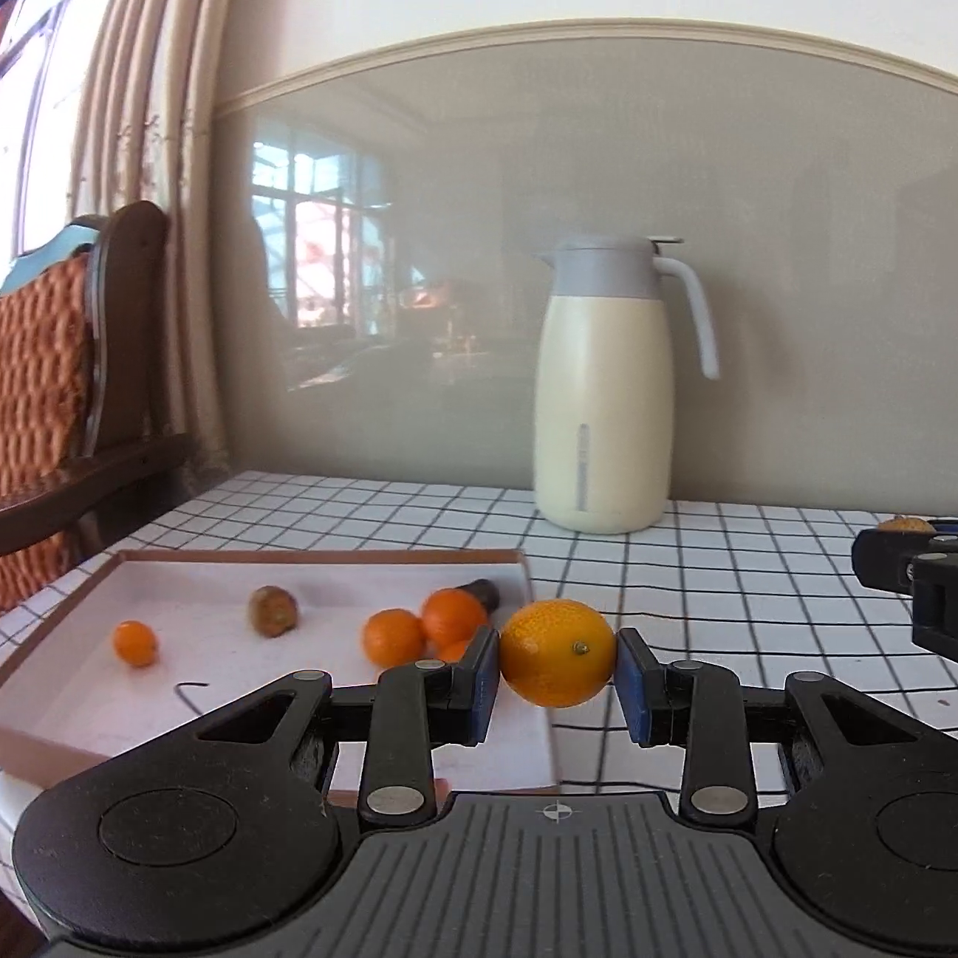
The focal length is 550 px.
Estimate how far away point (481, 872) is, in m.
0.049
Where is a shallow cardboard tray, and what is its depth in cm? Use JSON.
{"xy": [190, 603], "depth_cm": 36.5}
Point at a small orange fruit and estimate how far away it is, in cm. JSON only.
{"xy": [392, 636], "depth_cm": 30.9}
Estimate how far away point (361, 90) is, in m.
0.528
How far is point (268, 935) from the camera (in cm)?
3.6
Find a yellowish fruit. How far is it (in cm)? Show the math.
Pixel: (556, 645)
Endpoints: (557, 599), (557, 707)
Apparent size = 707 - 599 = 108 px
Actual size: about 3.0 cm
Depth = focal length * actual size / apparent size = 550 * 3.0 / 108 = 15.3 cm
